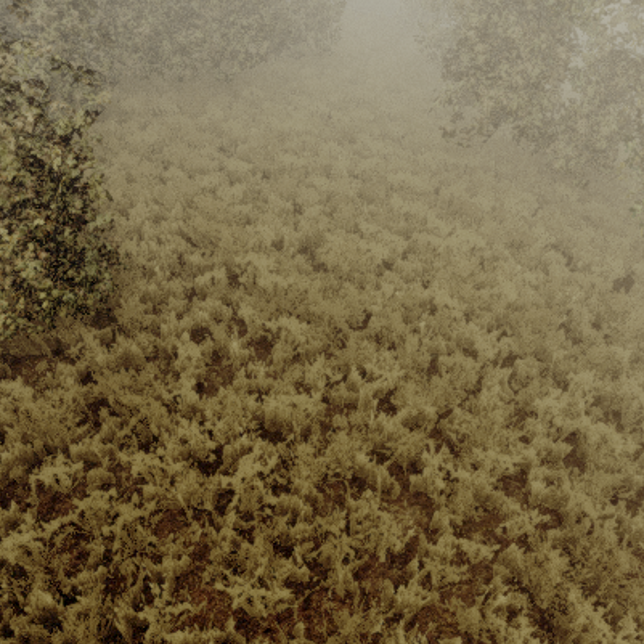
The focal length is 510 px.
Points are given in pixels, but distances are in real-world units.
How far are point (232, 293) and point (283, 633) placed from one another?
4.46m

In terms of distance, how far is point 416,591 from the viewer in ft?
15.4

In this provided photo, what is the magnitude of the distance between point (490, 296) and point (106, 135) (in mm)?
8439

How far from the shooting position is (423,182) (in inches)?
423

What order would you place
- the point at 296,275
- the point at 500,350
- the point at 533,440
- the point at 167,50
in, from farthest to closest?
the point at 167,50 → the point at 296,275 → the point at 500,350 → the point at 533,440

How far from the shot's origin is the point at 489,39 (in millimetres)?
10629

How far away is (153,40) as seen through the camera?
41.8 feet

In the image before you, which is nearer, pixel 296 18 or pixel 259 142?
pixel 259 142

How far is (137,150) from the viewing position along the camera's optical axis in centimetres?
1085

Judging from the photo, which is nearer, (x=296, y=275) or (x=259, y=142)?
(x=296, y=275)

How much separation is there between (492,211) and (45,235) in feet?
27.0

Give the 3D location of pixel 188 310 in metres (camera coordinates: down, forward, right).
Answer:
(-0.20, 7.61, -1.90)

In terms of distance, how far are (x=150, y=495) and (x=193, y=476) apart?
0.49m

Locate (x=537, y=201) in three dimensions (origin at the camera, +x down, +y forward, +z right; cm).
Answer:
(-280, 1127, 497)

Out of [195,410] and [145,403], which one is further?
[195,410]

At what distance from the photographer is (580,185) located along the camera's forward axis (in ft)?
35.7

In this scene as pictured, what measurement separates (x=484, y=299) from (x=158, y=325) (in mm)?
4762

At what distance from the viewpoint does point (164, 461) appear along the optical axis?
5.39 meters

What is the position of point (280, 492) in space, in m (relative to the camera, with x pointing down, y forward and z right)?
(1.73, 5.55, -0.41)

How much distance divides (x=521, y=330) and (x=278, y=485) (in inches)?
156

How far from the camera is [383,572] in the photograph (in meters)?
5.04

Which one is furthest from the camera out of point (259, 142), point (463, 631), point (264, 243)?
point (259, 142)

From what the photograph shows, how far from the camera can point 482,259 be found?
917cm
